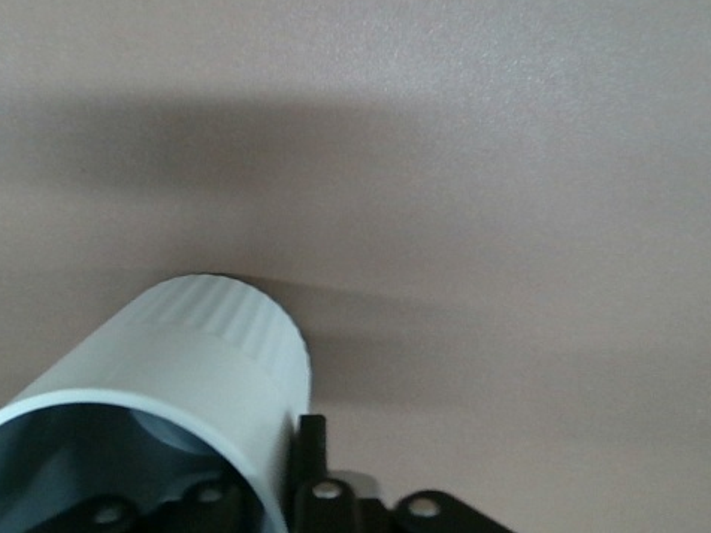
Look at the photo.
Between the point at <611, 206> and the cup at <182, 385>, which is at greater depth? Answer: The point at <611, 206>
Which one is closer up, the point at <548, 90> or the point at <547, 445>? Answer: The point at <548, 90>
Report the point-to-point distance between the point at <377, 353> and the cup at <182, 385>. Answer: 9.8 cm
Which is more close to camera, the point at <209, 0> or the point at <377, 353>? Answer: The point at <209, 0>
Depth of the point at <133, 469> from the viewer? Answer: 19.2 cm
What distance is the point at <608, 75> from the camera at? Answer: 18.7 cm
Distance of the point at <547, 445> relative to the point at <611, 206>? Answer: 9.2 cm
